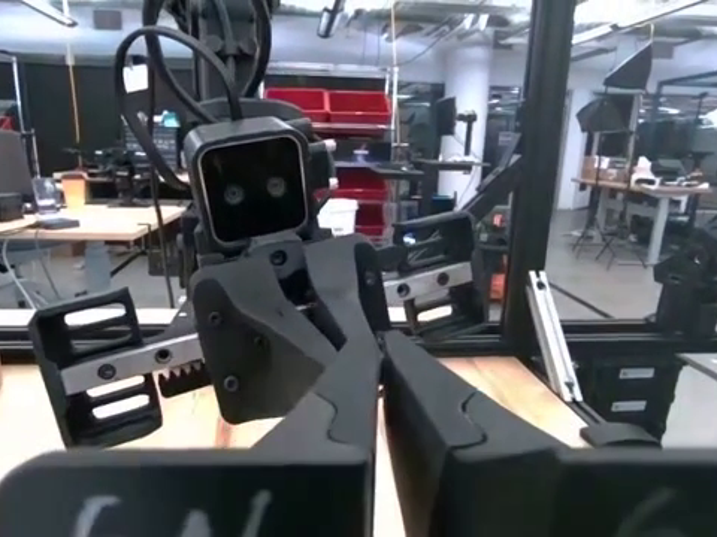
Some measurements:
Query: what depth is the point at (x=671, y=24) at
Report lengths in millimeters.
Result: About 4306 millimeters.
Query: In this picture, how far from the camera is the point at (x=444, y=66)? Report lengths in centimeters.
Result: About 424.9 centimeters.
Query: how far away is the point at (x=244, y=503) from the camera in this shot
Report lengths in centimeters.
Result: About 3.4 centimeters.
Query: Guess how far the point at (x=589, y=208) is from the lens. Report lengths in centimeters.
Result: About 425.5 centimeters.
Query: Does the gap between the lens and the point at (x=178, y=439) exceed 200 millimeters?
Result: Yes.
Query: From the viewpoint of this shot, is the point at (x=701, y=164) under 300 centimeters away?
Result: No.
